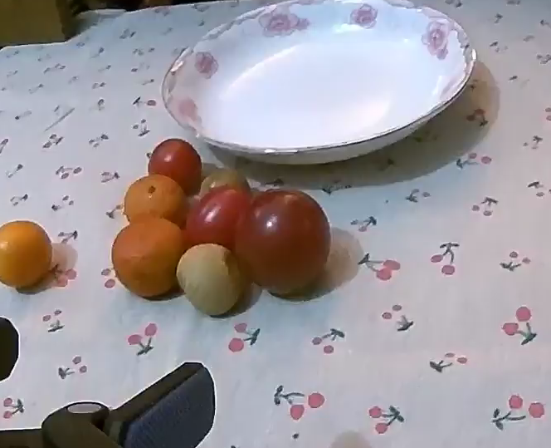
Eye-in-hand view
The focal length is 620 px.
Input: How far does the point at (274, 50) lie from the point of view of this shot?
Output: about 39.9 centimetres
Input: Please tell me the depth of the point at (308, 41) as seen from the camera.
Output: about 40.1 centimetres
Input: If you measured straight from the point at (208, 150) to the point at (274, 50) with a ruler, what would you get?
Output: about 9.6 centimetres
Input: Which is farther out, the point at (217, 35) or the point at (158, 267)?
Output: the point at (217, 35)
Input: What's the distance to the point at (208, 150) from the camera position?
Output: about 34.7 centimetres
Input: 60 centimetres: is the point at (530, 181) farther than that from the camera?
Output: nope
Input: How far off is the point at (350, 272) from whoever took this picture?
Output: about 26.1 centimetres
